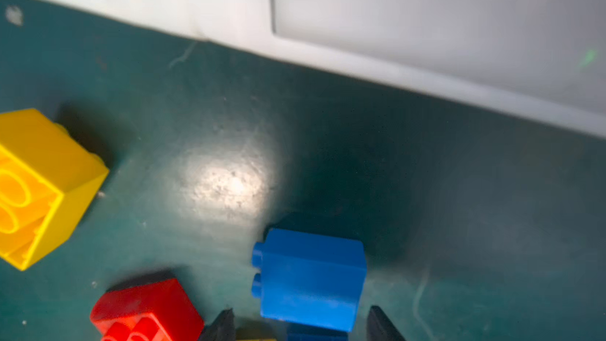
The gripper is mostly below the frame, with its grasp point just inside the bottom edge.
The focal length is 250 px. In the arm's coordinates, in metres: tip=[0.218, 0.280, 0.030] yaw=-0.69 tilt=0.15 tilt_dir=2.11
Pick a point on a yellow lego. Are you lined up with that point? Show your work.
Yellow lego: pixel (27, 179)
Where the gripper would land: (293, 313)
Offset right in the image ≈ -0.089 m
Offset up in the image ≈ 0.053 m
Image right, in the arm's axes = (cos(yaw), sin(yaw)) = (cos(-0.69), sin(-0.69)) = (0.771, -0.637)
Image up, in the arm's axes = (-sin(yaw), cos(yaw)) = (0.637, 0.771)
Move = offset right × image right + offset up × image up = -0.089 × (0.771, -0.637) + 0.053 × (0.637, 0.771) = (-0.035, 0.098) m
New position = tip + move = (0.218, 0.280) + (-0.035, 0.098) = (0.183, 0.378) m
Distance to move = √((-0.035)² + 0.098²) = 0.104 m
Lined up (within 0.02 m)? 0.104 ≥ 0.02, so no
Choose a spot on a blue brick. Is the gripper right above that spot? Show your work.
Blue brick: pixel (309, 279)
Where the gripper would land: (293, 313)
Offset right in the image ≈ 0.006 m
Offset up in the image ≈ 0.016 m
Image right, in the arm's axes = (cos(yaw), sin(yaw)) = (cos(-0.69), sin(-0.69)) = (0.771, -0.637)
Image up, in the arm's axes = (-sin(yaw), cos(yaw)) = (0.637, 0.771)
Move = offset right × image right + offset up × image up = 0.006 × (0.771, -0.637) + 0.016 × (0.637, 0.771) = (0.015, 0.009) m
New position = tip + move = (0.218, 0.280) + (0.015, 0.009) = (0.233, 0.289) m
Distance to move = √(0.015² + 0.009²) = 0.017 m
Lined up (within 0.02 m)? 0.017 < 0.02, so yes
